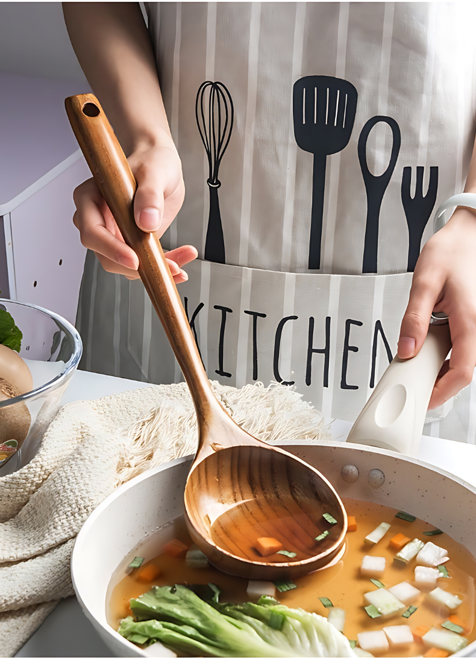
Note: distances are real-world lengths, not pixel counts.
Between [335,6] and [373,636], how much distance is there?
732mm

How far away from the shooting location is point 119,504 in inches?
15.7

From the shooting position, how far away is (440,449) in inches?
24.1

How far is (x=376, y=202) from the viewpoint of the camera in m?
0.80

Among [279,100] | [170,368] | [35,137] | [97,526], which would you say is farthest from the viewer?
[35,137]

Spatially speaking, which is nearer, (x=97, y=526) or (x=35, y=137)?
(x=97, y=526)

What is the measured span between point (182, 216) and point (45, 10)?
924 millimetres

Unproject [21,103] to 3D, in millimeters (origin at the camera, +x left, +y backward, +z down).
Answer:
(662, -1707, -694)

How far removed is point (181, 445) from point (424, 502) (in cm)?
23

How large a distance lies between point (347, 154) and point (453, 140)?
0.15 metres

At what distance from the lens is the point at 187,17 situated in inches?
31.4

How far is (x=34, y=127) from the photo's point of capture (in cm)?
169

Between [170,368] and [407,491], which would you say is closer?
[407,491]

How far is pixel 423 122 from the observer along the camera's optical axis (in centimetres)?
78

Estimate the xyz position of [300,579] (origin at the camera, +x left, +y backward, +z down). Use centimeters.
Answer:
(-4, -39, 18)

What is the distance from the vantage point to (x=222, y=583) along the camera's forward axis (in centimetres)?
39

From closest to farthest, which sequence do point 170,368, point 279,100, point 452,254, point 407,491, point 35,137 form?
point 407,491 → point 452,254 → point 279,100 → point 170,368 → point 35,137

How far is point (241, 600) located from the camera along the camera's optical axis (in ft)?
1.22

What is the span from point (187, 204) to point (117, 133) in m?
0.14

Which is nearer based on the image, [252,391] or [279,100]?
[252,391]

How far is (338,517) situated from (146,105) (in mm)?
598

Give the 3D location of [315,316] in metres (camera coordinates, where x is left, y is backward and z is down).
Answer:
(-0.12, -0.84, -0.02)

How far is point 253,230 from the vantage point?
2.75 ft
